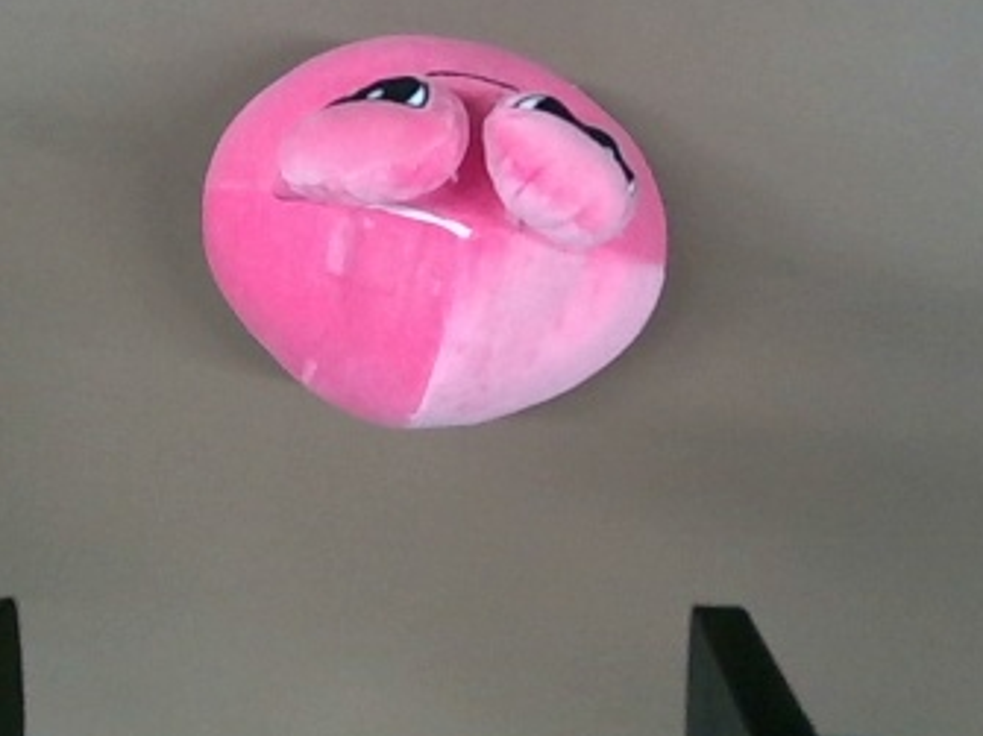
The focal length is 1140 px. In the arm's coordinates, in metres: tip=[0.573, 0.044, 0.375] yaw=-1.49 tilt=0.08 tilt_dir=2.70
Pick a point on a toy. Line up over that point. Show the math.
Toy: at (438, 233)
Going straight down, the gripper lands at: (430, 266)
Error right in the picture ~ 0.003 m
Error up in the picture ~ 0.012 m
Picture right, in the arm's axes = (cos(yaw), sin(yaw)) = (cos(-1.49), sin(-1.49)) = (0.081, -0.997)
Picture up, in the arm's axes = (-sin(yaw), cos(yaw)) = (0.997, 0.081)
Move = error right * picture right + error up * picture up = 0.003 * (0.081, -0.997) + 0.012 * (0.997, 0.081) = (0.012, -0.002) m
Goal = tip + move = (0.573, 0.044) + (0.012, -0.002) = (0.585, 0.042) m
Length of the move = sqrt(0.012**2 + (-0.002)**2) = 0.012 m
Lined up before the move (within 0.02 m)? 0.012 < 0.02, so yes
